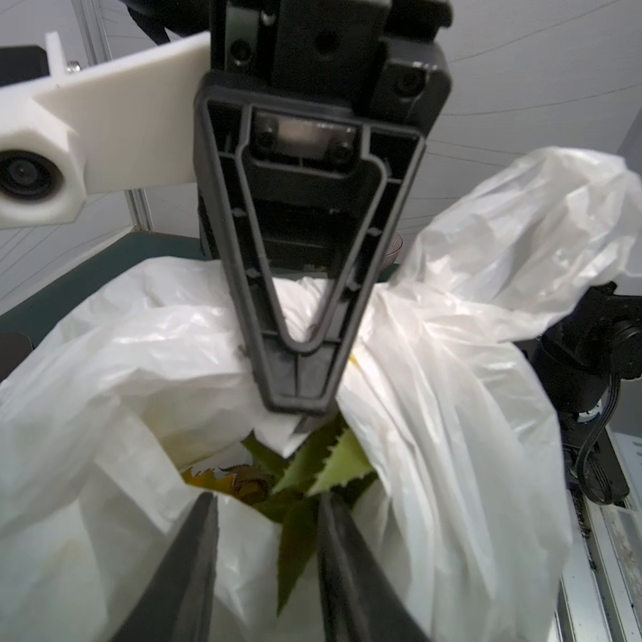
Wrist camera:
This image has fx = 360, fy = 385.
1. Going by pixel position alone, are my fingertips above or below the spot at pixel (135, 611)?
above
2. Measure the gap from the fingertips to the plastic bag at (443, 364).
2.3 inches
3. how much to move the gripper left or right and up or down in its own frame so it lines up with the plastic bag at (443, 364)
right by 1.8 inches and up by 1.4 inches
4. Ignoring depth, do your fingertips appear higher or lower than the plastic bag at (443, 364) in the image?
lower
